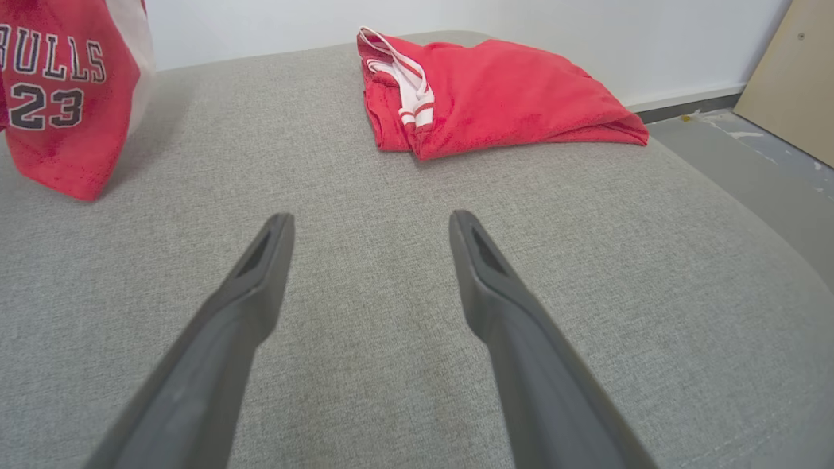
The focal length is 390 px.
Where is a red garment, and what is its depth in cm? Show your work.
Location: (457, 98)
Endpoints: (365, 91), (635, 115)
Size in the image = √((635 - 365)² + (115 - 91)²) = 271 px
True size ≈ 20.6 cm
Depth = focal length · true size / size in the image = 390 · 20.6 / 271 = 29.6 cm
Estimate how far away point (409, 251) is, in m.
0.216
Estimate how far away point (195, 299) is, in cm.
19.6
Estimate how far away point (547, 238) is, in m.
0.223
